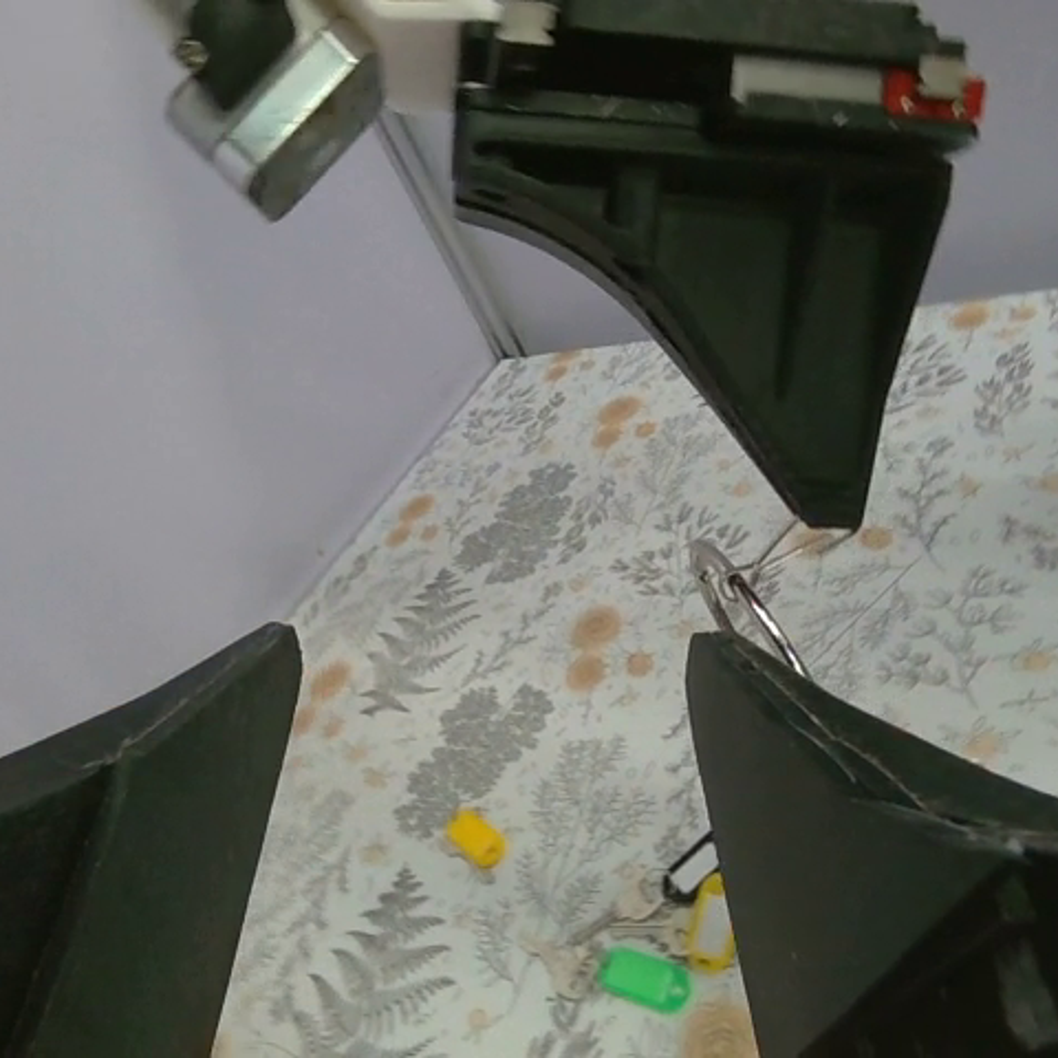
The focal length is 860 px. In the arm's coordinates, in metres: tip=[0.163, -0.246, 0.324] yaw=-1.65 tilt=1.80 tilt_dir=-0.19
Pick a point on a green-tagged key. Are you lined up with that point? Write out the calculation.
Green-tagged key: at (633, 975)
Spot straight below the gripper: below the picture
Gap right in the picture ≈ -0.076 m
Gap up in the picture ≈ 0.103 m
Picture right, in the arm's axes = (cos(yaw), sin(yaw)) = (cos(-1.65), sin(-1.65)) = (-0.079, -0.997)
Picture up, in the arm's axes = (-sin(yaw), cos(yaw)) = (0.997, -0.079)
Move = gap right × picture right + gap up × picture up = -0.076 × (-0.079, -0.997) + 0.103 × (0.997, -0.079) = (0.109, 0.068) m
New position = tip + move = (0.163, -0.246) + (0.109, 0.068) = (0.272, -0.178) m
Length of the move = √(0.109² + 0.068²) = 0.128 m
Lined up (within 0.02 m)? 0.128 ≥ 0.02, so no
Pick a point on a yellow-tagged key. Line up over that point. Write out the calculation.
Yellow-tagged key: at (472, 836)
Spot straight below the gripper: below the picture
Gap right in the picture ≈ -0.166 m
Gap up in the picture ≈ 0.207 m
Picture right, in the arm's axes = (cos(yaw), sin(yaw)) = (cos(-1.65), sin(-1.65)) = (-0.079, -0.997)
Picture up, in the arm's axes = (-sin(yaw), cos(yaw)) = (0.997, -0.079)
Move = gap right × picture right + gap up × picture up = -0.166 × (-0.079, -0.997) + 0.207 × (0.997, -0.079) = (0.219, 0.149) m
New position = tip + move = (0.163, -0.246) + (0.219, 0.149) = (0.382, -0.097) m
Length of the move = √(0.219² + 0.149²) = 0.265 m
Lined up before moving (within 0.02 m)? 0.265 ≥ 0.02, so no
